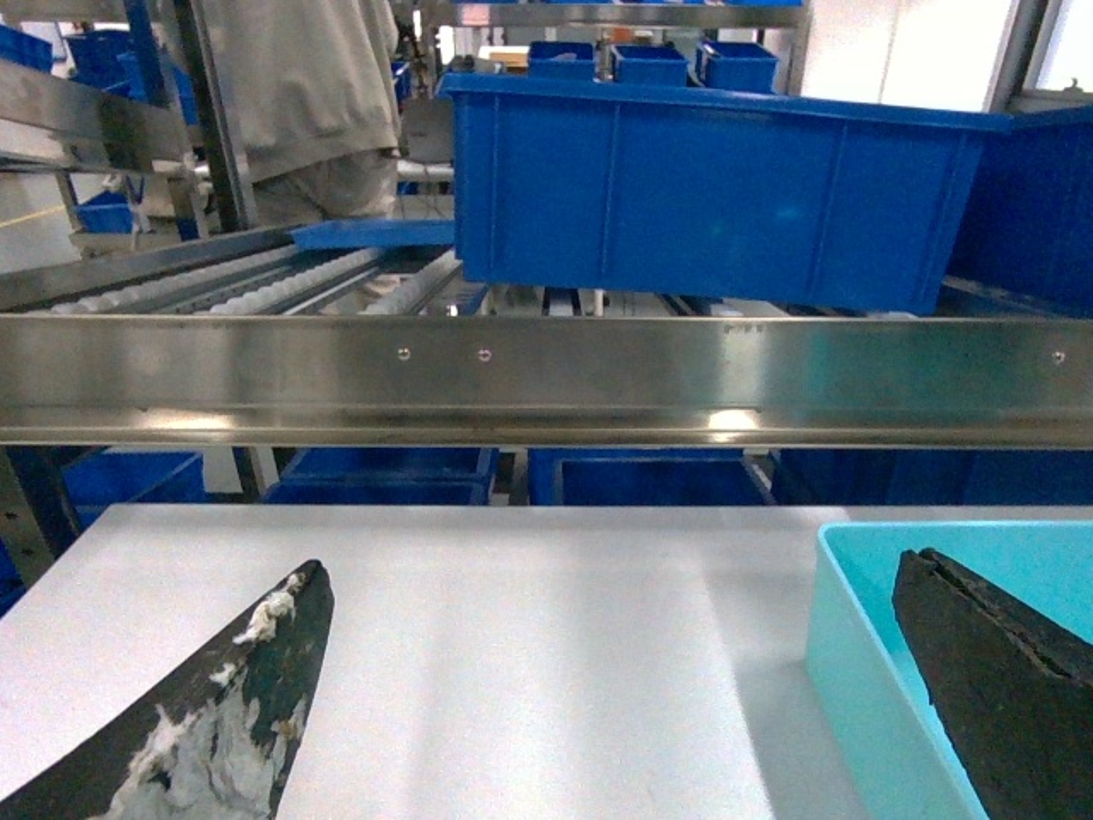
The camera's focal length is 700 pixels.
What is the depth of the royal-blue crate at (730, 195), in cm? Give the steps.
Physical span ≈ 44.2 cm
Edges: (456, 174), (962, 213)
Span in pixels = √((962 - 456)² + (213 - 174)²) = 508 px
Distance from the camera = focal length · physical span / span in pixels = 700 · 44.2 / 508 = 60.9 cm
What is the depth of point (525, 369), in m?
0.482
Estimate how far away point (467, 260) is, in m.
0.635
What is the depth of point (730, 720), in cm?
40.3
